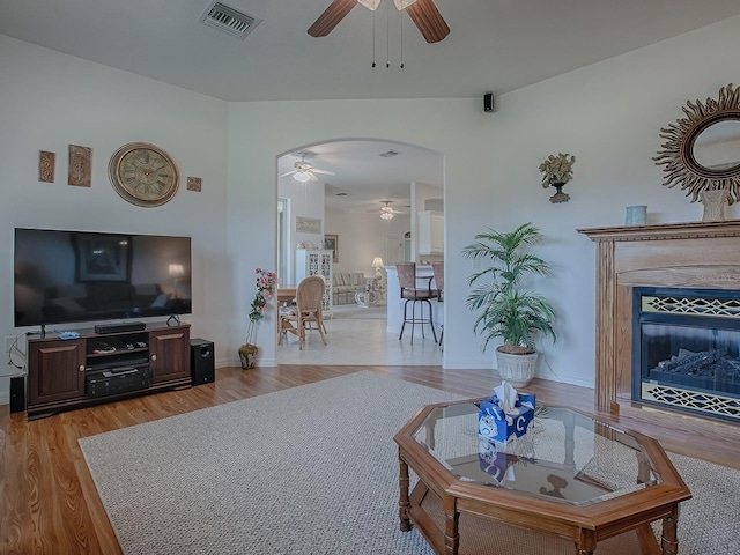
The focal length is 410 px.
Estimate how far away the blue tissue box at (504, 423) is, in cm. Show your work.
Opposite edges: (477, 417), (534, 417)
True size ≈ 24.6 cm
Size in pixels = 534 - 477 = 57 px
Depth = focal length * true size / size in pixels = 410 * 24.6 / 57 = 176.9 cm
